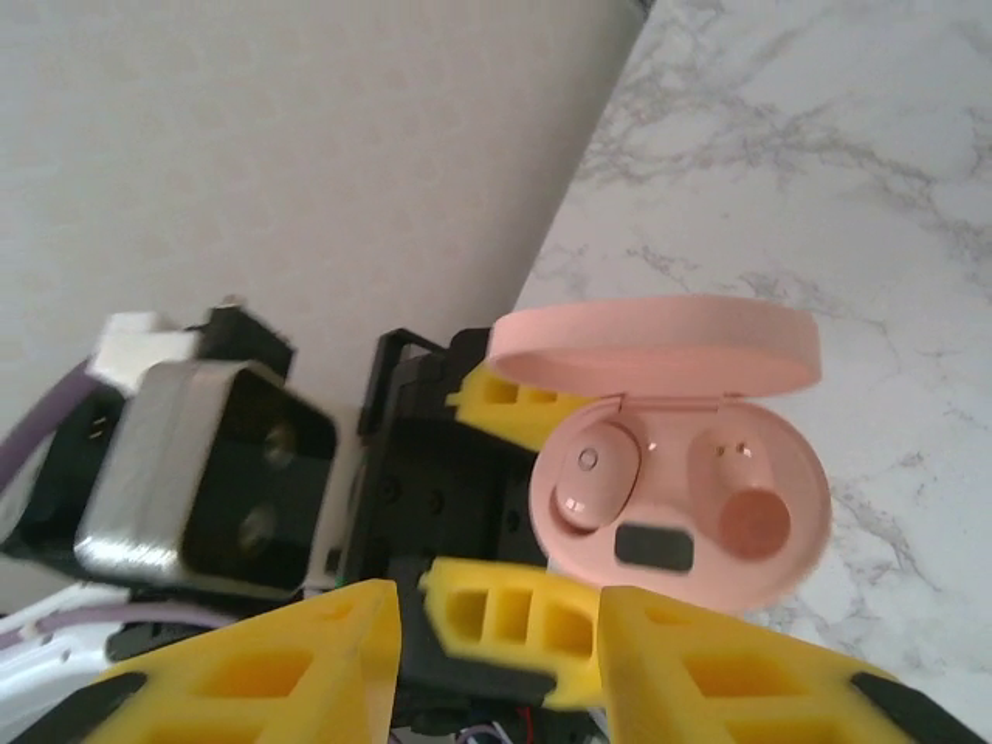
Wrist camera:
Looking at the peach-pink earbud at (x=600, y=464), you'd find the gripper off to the left in this shot.
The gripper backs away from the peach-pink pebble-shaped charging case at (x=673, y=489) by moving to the left.
